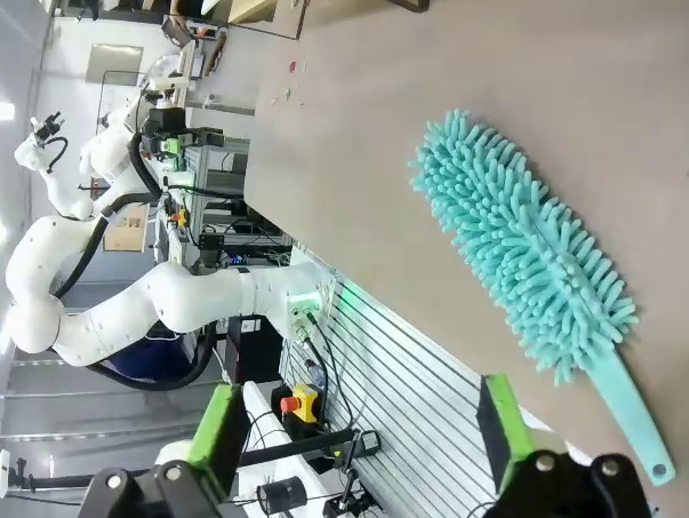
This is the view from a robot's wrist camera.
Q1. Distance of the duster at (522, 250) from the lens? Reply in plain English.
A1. From the look of it, the duster at (522, 250) is 14.1 inches from the camera.

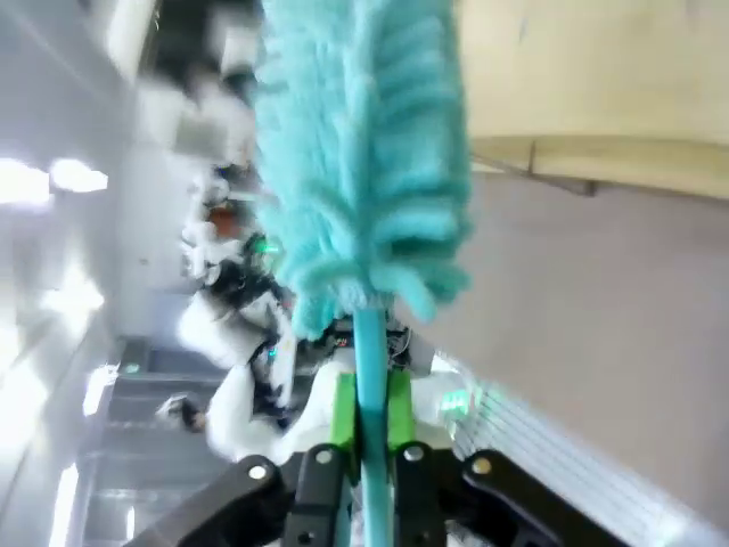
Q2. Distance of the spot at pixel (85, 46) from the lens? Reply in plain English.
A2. From the look of it, the spot at pixel (85, 46) is 102.8 inches from the camera.

